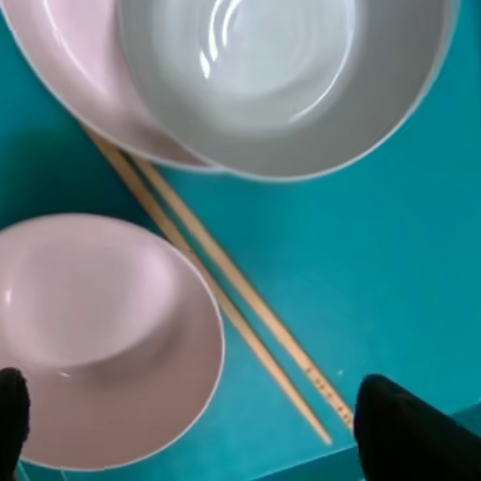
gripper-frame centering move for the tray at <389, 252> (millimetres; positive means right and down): +104, +40
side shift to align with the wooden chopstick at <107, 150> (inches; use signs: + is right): -1.6
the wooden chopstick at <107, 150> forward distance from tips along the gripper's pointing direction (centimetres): 13.3
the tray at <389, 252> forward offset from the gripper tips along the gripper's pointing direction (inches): 5.4
